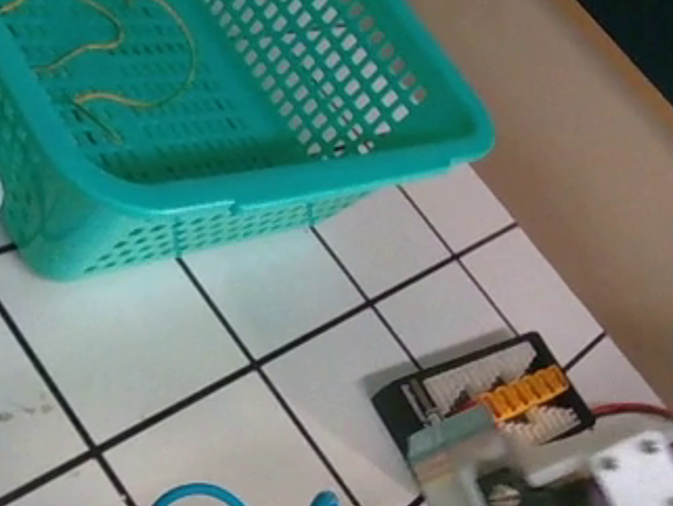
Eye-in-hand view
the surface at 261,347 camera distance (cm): 41.1
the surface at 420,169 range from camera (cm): 38.5
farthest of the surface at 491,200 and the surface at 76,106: surface at 491,200
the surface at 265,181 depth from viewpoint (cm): 31.6
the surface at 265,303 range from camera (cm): 43.0
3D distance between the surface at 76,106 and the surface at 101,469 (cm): 20.0
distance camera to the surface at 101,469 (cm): 32.1
